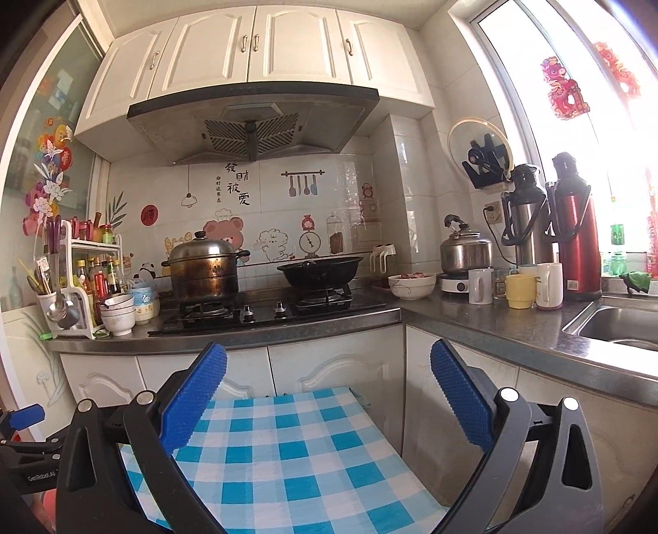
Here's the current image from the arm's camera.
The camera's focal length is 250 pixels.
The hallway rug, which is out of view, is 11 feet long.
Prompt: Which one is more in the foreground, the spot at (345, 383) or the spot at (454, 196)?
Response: the spot at (345, 383)

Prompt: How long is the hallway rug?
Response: 11 feet.

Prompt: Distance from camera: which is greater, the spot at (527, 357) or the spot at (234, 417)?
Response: the spot at (234, 417)

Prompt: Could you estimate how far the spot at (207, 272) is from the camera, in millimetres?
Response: 750mm

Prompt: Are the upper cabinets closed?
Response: Yes, they are closed.

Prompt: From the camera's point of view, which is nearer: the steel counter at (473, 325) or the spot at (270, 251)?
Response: the steel counter at (473, 325)

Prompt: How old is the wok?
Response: Can't tell from the photo.

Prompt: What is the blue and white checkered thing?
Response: It looks like a checkered tablecloth.

